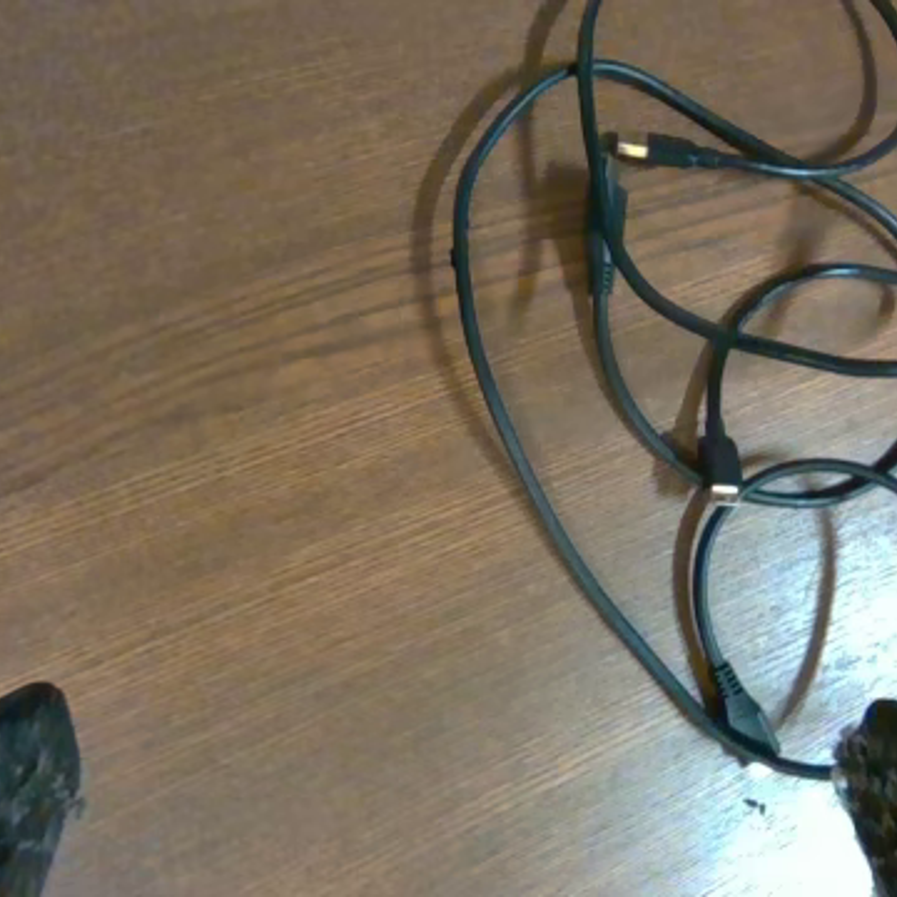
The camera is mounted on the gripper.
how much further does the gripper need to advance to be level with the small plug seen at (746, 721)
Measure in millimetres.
162 millimetres
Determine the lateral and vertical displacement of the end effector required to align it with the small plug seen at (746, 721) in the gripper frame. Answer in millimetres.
103 millimetres to the right / 158 millimetres down
